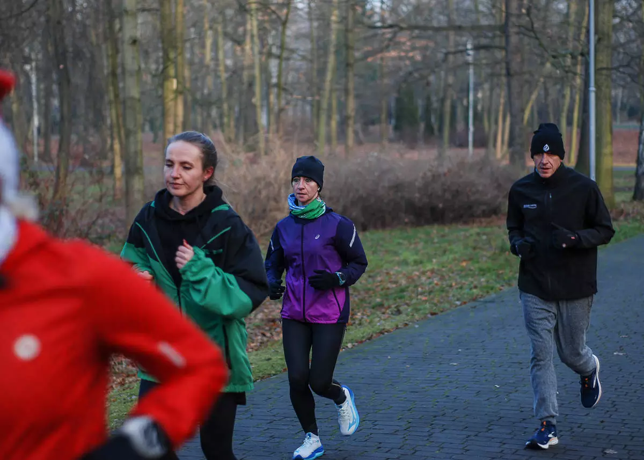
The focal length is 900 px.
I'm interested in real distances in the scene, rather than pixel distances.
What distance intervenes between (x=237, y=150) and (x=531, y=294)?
13.0 m

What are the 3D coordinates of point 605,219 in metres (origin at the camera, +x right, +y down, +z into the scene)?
(1.89, -0.07, 5.97)

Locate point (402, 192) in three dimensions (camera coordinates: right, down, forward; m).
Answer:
(2.09, -0.96, 23.33)

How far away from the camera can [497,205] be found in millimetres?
24250

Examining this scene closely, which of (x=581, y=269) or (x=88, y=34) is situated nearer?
(x=581, y=269)

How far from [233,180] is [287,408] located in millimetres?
11518

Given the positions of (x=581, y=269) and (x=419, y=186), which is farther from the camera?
(x=419, y=186)

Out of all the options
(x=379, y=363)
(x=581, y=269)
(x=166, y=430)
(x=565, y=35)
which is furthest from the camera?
(x=565, y=35)

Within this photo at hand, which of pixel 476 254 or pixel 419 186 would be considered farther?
pixel 419 186

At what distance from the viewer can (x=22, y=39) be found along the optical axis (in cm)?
1992

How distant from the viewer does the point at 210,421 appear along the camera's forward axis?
3.81 meters

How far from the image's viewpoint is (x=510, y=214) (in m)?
6.32

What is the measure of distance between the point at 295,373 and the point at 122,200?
828 inches

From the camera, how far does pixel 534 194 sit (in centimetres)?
607

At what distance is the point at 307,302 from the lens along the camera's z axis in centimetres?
562

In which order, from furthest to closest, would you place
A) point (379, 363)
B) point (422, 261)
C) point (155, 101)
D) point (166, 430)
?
point (155, 101) > point (422, 261) > point (379, 363) > point (166, 430)

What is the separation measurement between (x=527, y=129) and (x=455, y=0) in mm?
13068

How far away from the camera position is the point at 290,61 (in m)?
58.6

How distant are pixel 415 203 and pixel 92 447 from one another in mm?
21983

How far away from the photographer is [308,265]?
18.6 feet

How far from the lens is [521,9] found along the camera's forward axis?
96.4ft

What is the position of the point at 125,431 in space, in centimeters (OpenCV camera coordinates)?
(-39, 40, 178)

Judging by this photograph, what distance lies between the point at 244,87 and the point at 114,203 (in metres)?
24.5
